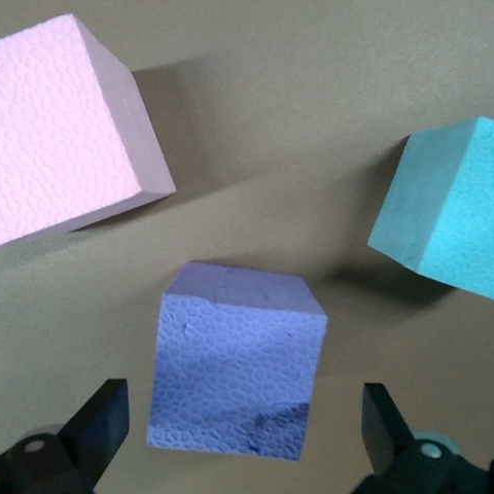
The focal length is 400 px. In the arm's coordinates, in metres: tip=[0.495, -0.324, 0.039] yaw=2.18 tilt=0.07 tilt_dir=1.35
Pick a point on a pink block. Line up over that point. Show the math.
Pink block: pixel (42, 129)
Going straight down, the gripper lands at: (245, 402)
Error right in the picture: about -0.062 m
Error up in the picture: about 0.107 m
Picture right, in the arm's axes = (cos(yaw), sin(yaw)) = (cos(2.18), sin(2.18)) = (-0.572, 0.820)
Picture up, in the arm's axes = (-sin(yaw), cos(yaw)) = (-0.820, -0.572)
Move = error right * picture right + error up * picture up = -0.062 * (-0.572, 0.820) + 0.107 * (-0.820, -0.572) = (-0.052, -0.112) m
Goal = tip + move = (0.495, -0.324) + (-0.052, -0.112) = (0.443, -0.436) m
Length of the move = sqrt((-0.052)^2 + (-0.112)^2) = 0.123 m
Already lined up (within 0.02 m)? 0.123 >= 0.02, so no
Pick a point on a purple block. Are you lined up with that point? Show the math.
Purple block: pixel (237, 355)
Going straight down, the gripper lands at: (245, 402)
Error right in the picture: about -0.001 m
Error up in the picture: about 0.028 m
Picture right, in the arm's axes = (cos(yaw), sin(yaw)) = (cos(2.18), sin(2.18)) = (-0.572, 0.820)
Picture up, in the arm's axes = (-sin(yaw), cos(yaw)) = (-0.820, -0.572)
Move = error right * picture right + error up * picture up = -0.001 * (-0.572, 0.820) + 0.028 * (-0.820, -0.572) = (-0.022, -0.017) m
Goal = tip + move = (0.495, -0.324) + (-0.022, -0.017) = (0.473, -0.341) m
Length of the move = sqrt((-0.022)^2 + (-0.017)^2) = 0.028 m
Lined up (within 0.02 m)? 0.028 >= 0.02, so no
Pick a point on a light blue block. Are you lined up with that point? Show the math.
Light blue block: pixel (489, 212)
Going straight down, the gripper lands at: (245, 402)
Error right in the picture: about 0.089 m
Error up in the picture: about 0.077 m
Picture right, in the arm's axes = (cos(yaw), sin(yaw)) = (cos(2.18), sin(2.18)) = (-0.572, 0.820)
Picture up, in the arm's axes = (-sin(yaw), cos(yaw)) = (-0.820, -0.572)
Move = error right * picture right + error up * picture up = 0.089 * (-0.572, 0.820) + 0.077 * (-0.820, -0.572) = (-0.114, 0.029) m
Goal = tip + move = (0.495, -0.324) + (-0.114, 0.029) = (0.381, -0.295) m
Length of the move = sqrt((-0.114)^2 + 0.029^2) = 0.118 m
Lined up (within 0.02 m)? 0.118 >= 0.02, so no
